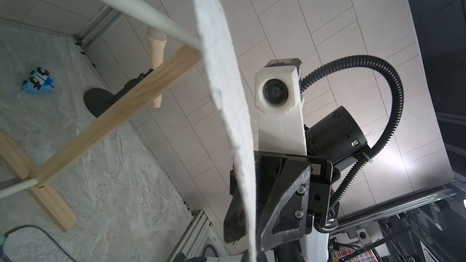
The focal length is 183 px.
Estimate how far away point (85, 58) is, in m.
0.61
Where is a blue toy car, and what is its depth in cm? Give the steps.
Position in the image: (40, 80)
Edges: (36, 67), (39, 91)
Size in the image = √((39 - 36)² + (91 - 67)²) = 24 px
Real size ≈ 5.7 cm
Depth = focal length × real size / size in the image = 183 × 5.7 / 24 = 43.5 cm
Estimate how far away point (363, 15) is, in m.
0.53
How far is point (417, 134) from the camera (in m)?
0.61
